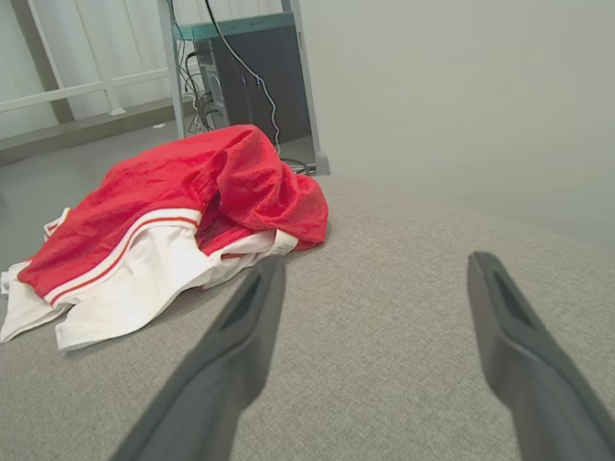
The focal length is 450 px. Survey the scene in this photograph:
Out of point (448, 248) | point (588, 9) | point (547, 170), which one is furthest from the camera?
point (547, 170)

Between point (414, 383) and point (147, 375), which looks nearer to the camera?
point (414, 383)

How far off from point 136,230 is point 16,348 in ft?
0.402

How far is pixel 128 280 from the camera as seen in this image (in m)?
0.385

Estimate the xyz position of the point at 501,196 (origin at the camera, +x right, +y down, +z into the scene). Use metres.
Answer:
(0.325, -0.058, 0.721)

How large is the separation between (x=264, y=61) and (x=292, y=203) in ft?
5.444

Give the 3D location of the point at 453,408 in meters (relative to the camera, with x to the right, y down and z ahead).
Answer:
(0.076, 0.093, 0.229)

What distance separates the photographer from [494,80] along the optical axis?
2.142ft

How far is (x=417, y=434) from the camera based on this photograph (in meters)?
0.220

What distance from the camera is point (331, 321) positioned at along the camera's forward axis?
310mm

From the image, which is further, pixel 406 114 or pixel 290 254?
pixel 406 114

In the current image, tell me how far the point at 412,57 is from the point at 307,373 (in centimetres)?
64.7

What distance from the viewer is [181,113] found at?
1989 millimetres

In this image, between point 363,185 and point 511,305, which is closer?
point 511,305

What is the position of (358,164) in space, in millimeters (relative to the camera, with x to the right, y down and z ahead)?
(112, -147, 988)

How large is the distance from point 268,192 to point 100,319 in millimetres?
157

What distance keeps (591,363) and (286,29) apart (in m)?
1.919

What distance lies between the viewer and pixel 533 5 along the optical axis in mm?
566

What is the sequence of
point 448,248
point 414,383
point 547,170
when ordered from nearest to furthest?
point 414,383 < point 448,248 < point 547,170

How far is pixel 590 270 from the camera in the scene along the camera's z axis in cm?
32.7

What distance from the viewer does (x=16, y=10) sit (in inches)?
92.77

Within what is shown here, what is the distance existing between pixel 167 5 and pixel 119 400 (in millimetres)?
1757

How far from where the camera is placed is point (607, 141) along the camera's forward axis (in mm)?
555
